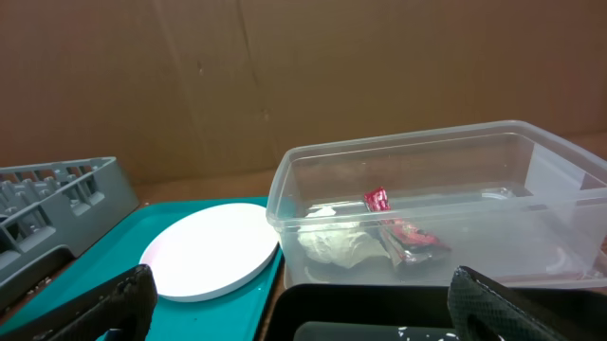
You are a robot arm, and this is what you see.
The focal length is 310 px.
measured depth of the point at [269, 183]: 23.6 inches
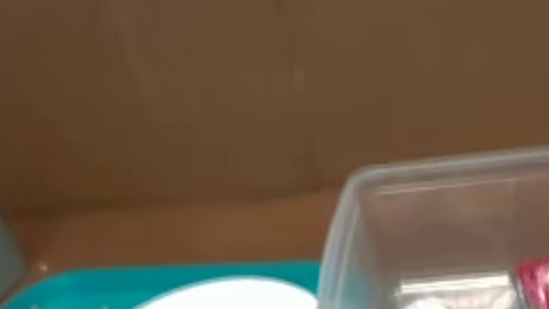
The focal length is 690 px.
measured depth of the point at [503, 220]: 17.9 inches
